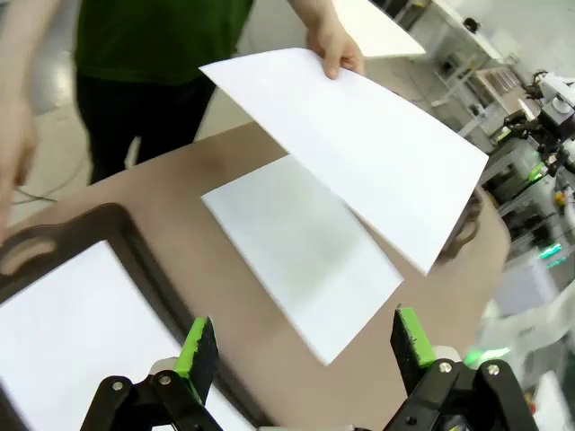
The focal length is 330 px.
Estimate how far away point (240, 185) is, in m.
0.482
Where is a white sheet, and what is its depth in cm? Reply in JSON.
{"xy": [314, 258], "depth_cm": 48.2}
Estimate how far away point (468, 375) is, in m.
0.088
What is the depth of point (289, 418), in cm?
35.9
